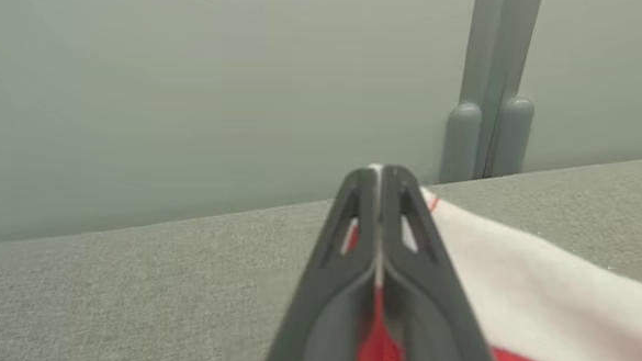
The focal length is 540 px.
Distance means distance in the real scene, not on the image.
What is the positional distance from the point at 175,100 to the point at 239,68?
7.2cm

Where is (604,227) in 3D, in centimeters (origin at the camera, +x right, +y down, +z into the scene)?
(15.8, 2.7, 28.9)

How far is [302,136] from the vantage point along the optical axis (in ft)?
1.89

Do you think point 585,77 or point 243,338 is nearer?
point 243,338

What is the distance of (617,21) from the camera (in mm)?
534

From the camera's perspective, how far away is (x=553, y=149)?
0.64 meters

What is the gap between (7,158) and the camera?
21.60 inches

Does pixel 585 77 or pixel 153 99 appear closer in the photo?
pixel 153 99

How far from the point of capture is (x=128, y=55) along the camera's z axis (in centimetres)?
49.4

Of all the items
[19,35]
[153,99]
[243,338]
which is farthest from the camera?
[153,99]

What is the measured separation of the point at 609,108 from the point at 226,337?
0.56m

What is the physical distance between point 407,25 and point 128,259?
0.35 meters

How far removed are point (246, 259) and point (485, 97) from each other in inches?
15.56

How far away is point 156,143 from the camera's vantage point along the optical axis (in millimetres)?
559

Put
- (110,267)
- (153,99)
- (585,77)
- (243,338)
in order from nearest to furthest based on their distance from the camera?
1. (243,338)
2. (110,267)
3. (153,99)
4. (585,77)

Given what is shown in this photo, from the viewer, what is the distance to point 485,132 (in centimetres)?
61.2

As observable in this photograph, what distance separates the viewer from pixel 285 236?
29.3 centimetres

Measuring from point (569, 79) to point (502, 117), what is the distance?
85 mm

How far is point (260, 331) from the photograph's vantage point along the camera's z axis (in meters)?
0.24

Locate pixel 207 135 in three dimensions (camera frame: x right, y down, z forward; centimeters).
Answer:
(-11.6, -4.7, 56.0)

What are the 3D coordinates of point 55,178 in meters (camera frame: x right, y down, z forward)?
(-0.274, -0.003, 0.571)

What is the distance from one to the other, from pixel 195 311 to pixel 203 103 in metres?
0.32
